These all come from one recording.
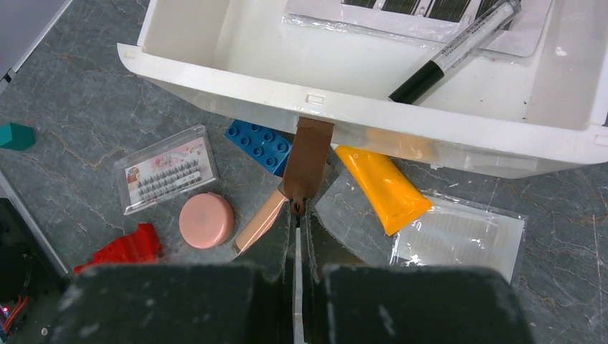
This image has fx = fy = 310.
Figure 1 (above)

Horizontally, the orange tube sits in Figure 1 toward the right.
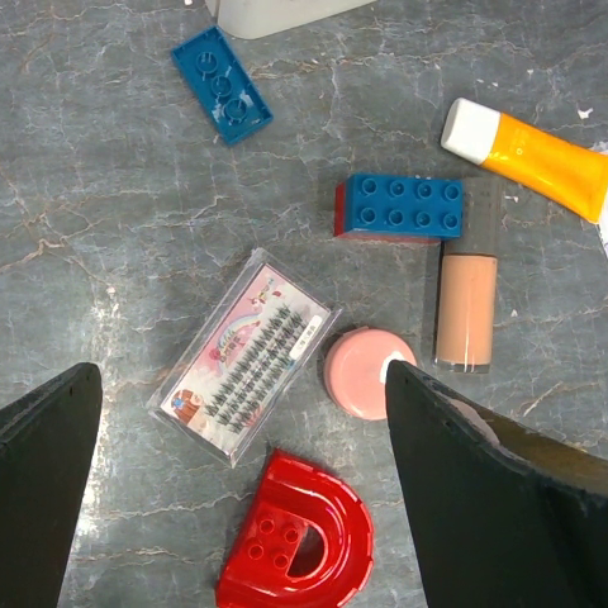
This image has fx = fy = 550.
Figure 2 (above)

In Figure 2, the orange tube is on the right.
